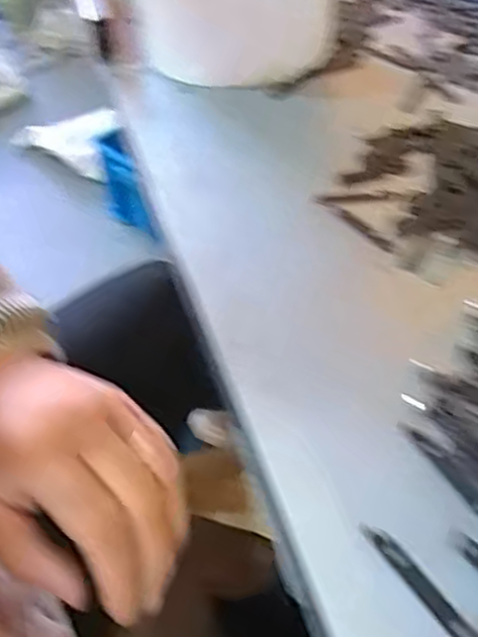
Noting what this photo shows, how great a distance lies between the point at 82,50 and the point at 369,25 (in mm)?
1964

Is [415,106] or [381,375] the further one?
[415,106]

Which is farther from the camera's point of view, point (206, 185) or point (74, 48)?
point (74, 48)

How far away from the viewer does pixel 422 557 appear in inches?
11.59

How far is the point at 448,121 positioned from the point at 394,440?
0.922 feet

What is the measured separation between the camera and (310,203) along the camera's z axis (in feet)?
1.529

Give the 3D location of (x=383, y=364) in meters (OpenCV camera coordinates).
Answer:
(0.072, 0.023, 0.365)

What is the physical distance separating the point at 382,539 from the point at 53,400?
0.149 meters

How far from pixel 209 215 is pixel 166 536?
22.1 centimetres

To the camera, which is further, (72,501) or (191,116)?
(191,116)

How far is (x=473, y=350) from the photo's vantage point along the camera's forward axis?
36.7 centimetres

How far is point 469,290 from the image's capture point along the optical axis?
39.8 centimetres

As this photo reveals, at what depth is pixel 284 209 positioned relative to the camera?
0.465m

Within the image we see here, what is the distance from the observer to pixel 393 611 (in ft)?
0.927

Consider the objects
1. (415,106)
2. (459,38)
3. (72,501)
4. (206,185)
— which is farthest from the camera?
(459,38)

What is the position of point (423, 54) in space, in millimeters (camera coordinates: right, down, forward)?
(155, -222, 600)

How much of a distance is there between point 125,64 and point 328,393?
1.256 ft

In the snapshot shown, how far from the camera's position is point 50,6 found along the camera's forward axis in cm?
239.9

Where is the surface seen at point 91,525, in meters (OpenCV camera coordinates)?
(-0.056, 0.079, 0.286)

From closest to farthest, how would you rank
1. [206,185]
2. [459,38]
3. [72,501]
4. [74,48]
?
1. [72,501]
2. [206,185]
3. [459,38]
4. [74,48]

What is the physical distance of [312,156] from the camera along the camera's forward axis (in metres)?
0.497

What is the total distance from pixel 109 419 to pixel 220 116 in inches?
12.01

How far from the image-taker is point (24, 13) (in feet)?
8.261
